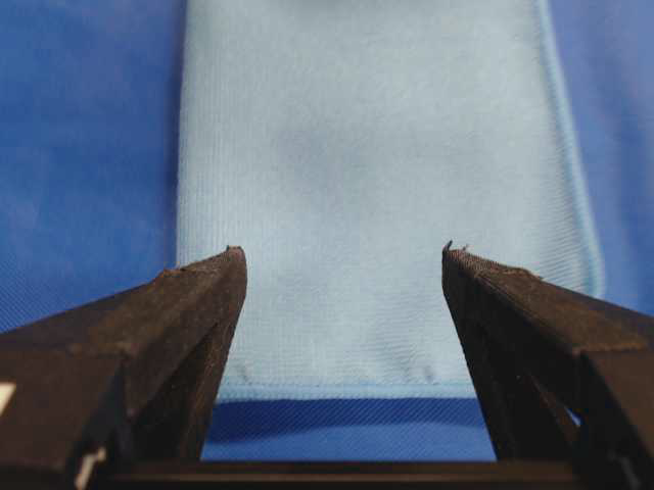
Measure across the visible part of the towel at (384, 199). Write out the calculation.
Actual size: about 14.7 cm
Edge pixels: (179, 199), (572, 199)
Size in pixels = 572 - 179 = 393 px
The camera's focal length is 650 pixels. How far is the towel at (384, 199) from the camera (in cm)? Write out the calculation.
Distance = focal length * actual size / size in pixels = 650 * 14.7 / 393 = 24.3 cm
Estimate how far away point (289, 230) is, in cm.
23.9
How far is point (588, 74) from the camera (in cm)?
25.9
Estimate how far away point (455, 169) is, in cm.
24.0
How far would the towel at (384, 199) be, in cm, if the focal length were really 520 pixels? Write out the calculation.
Distance = focal length * actual size / size in pixels = 520 * 14.7 / 393 = 19.5 cm
